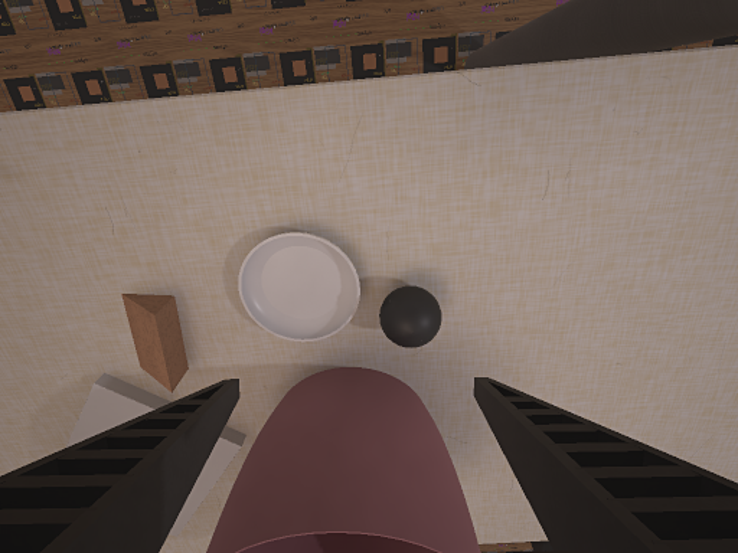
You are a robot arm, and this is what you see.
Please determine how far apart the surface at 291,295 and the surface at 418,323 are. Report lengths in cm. 12.8
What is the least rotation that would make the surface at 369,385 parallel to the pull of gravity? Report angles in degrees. 12
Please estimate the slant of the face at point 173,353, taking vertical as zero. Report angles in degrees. 0
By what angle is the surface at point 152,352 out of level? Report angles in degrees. 36
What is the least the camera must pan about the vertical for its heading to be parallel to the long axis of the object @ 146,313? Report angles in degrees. 3
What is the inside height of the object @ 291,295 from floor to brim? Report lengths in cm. 1.5
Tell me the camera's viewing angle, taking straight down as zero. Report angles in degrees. 25
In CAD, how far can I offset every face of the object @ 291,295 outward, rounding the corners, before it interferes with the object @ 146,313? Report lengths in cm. 7.1
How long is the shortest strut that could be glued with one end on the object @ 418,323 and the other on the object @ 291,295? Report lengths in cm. 2.1
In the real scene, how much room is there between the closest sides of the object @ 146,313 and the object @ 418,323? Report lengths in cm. 20.0
